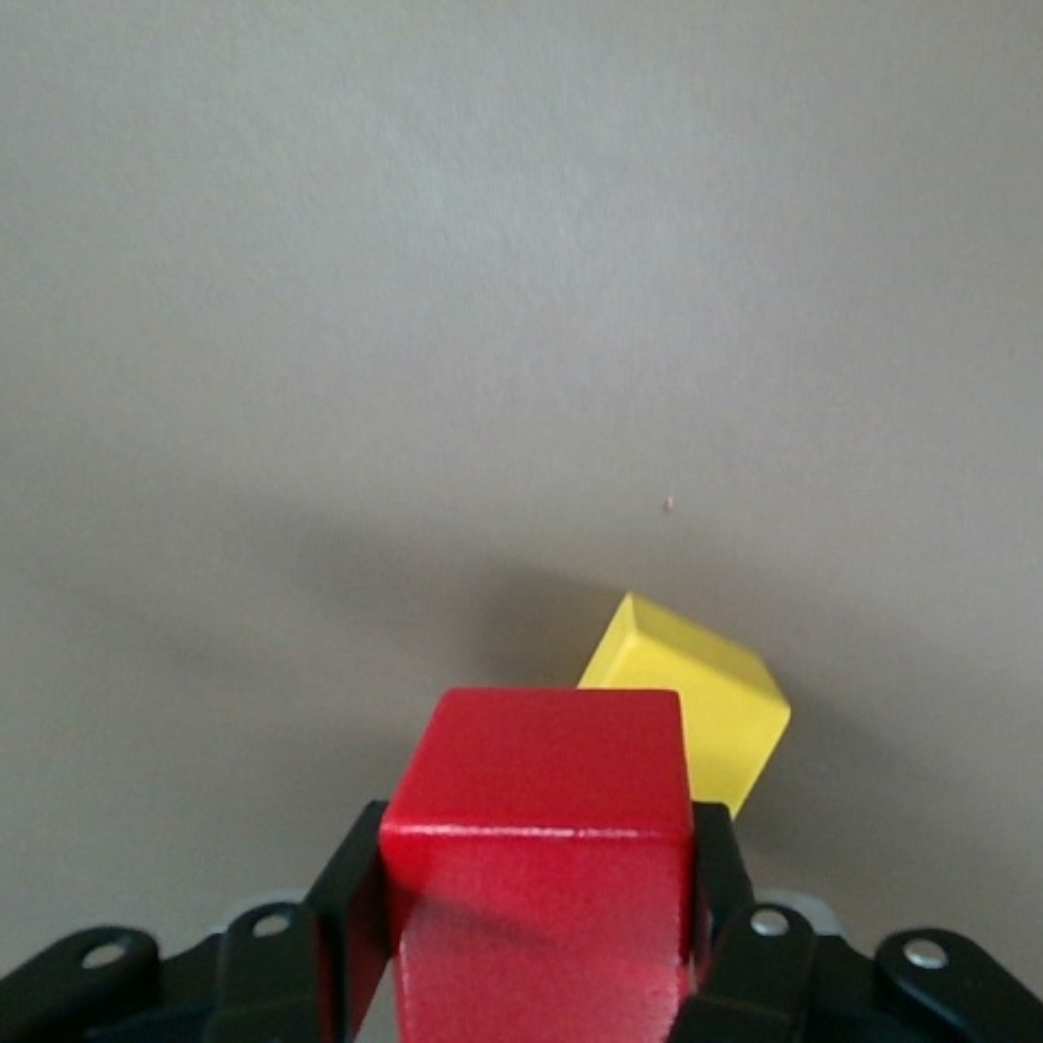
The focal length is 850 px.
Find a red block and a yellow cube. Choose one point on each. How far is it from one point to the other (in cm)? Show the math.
Red block: at (539, 817), depth ≈ 14.0 cm
Yellow cube: at (651, 646), depth ≈ 22.3 cm
Gap in the image plane ≈ 2.9 cm
Depth gap = 22.3 - 14.0 = 8.3 cm
Straight-line distance = √(gap in the image plane² + depth gap²) = √(2.9² + 8.3²) = 8.8 cm
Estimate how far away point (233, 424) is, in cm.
26.4
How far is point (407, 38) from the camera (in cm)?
24.6
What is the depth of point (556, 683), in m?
0.28
